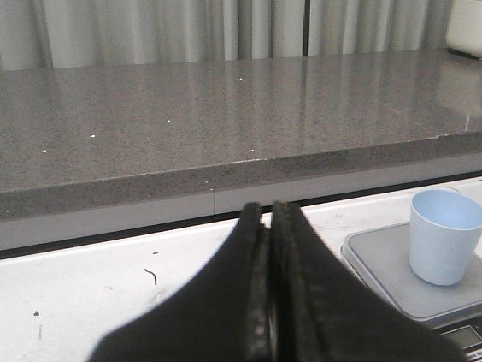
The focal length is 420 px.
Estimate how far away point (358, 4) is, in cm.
125.4
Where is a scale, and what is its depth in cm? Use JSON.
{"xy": [475, 312], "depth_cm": 43.9}
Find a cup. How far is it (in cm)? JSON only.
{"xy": [456, 220], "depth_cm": 46.2}
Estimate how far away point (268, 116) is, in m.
0.769
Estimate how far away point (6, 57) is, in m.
1.030
